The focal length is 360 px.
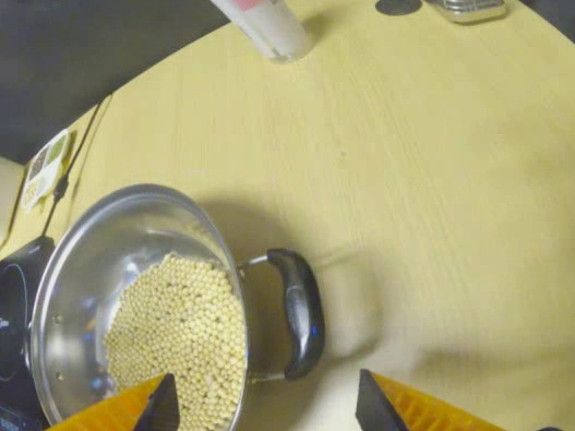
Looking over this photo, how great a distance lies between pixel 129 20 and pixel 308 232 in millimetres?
496

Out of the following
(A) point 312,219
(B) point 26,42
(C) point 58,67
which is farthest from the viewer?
(C) point 58,67

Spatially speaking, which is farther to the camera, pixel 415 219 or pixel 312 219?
pixel 312 219

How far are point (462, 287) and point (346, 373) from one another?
10.1 centimetres

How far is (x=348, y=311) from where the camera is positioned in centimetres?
23.2

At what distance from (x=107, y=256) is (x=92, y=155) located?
0.30 m

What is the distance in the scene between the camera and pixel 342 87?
0.32 metres

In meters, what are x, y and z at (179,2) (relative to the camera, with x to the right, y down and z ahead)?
(-0.160, -0.386, 0.436)

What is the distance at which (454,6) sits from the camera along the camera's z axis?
27.1 centimetres

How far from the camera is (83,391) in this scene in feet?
0.89

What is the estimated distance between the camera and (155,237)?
319mm

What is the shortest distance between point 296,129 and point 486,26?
254 millimetres

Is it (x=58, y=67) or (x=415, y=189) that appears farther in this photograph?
(x=58, y=67)

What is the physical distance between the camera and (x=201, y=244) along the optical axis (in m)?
0.30

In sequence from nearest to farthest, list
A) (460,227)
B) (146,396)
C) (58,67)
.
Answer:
(146,396) → (460,227) → (58,67)

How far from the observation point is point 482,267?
0.664 ft

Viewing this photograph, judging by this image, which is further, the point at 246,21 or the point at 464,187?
the point at 246,21

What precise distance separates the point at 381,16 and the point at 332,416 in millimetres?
457

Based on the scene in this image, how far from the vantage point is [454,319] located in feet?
0.65

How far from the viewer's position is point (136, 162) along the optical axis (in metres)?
0.43

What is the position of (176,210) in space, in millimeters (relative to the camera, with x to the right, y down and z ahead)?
(-88, -6, 268)

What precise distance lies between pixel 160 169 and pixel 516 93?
0.39m

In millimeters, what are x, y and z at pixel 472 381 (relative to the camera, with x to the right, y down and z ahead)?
(119, 113, 173)
